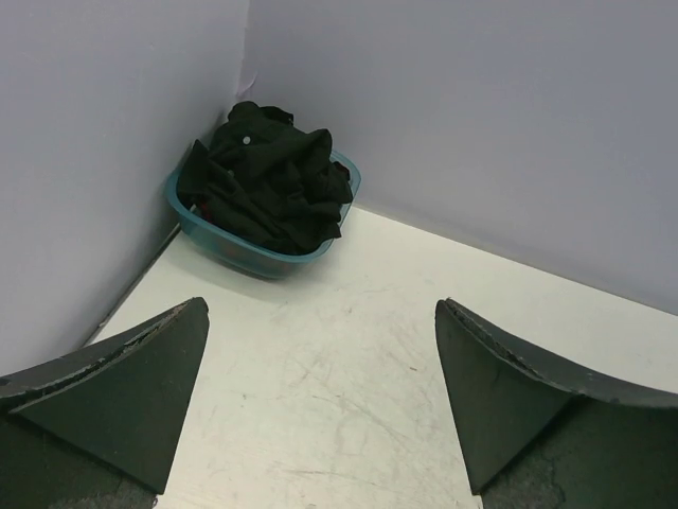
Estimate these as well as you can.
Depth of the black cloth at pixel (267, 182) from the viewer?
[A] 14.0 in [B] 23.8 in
B

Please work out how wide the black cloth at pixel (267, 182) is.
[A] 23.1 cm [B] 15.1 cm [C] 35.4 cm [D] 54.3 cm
A

